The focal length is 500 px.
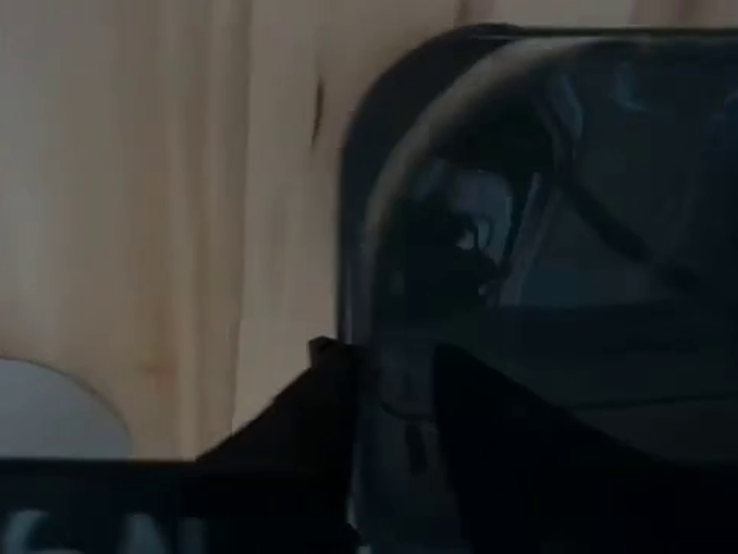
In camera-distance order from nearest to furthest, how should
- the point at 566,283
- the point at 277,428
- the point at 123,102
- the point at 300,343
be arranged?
the point at 277,428, the point at 123,102, the point at 566,283, the point at 300,343

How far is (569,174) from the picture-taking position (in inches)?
6.60

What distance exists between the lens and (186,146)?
167mm

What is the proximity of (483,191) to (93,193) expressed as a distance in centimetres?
13.6

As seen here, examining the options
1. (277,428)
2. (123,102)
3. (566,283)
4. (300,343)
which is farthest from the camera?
(300,343)

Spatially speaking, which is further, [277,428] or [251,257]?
[251,257]

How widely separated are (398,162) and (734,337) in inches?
6.07

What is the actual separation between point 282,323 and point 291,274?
0.023 meters

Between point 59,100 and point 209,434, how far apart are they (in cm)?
15.4

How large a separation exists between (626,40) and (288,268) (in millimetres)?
136

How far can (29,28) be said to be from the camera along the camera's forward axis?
147 mm

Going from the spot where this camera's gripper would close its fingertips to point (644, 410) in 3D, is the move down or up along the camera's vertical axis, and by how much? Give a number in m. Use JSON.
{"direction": "down", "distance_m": 0.029}

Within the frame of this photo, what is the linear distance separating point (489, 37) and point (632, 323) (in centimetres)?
11.8

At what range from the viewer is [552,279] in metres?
0.183

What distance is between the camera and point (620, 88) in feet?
0.512

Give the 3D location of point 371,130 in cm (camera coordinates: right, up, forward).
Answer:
(0.1, 4.8, 16.3)

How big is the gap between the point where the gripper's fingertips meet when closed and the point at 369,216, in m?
0.075

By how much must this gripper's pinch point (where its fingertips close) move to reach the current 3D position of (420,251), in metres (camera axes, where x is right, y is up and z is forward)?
(0.011, 0.029, 0.070)

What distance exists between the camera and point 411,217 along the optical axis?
172 millimetres

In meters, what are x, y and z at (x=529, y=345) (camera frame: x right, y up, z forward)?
(0.059, -0.025, 0.184)

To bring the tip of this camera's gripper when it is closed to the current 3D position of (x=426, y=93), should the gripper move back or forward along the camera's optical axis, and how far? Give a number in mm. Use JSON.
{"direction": "forward", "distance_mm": 46}

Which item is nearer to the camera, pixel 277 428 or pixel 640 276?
pixel 277 428

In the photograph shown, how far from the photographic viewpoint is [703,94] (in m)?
0.159

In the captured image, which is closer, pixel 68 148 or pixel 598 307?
pixel 68 148

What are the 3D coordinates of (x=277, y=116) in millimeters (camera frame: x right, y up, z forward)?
(-30, 53, 164)

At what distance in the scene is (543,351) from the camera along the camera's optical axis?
184mm

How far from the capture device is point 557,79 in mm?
154
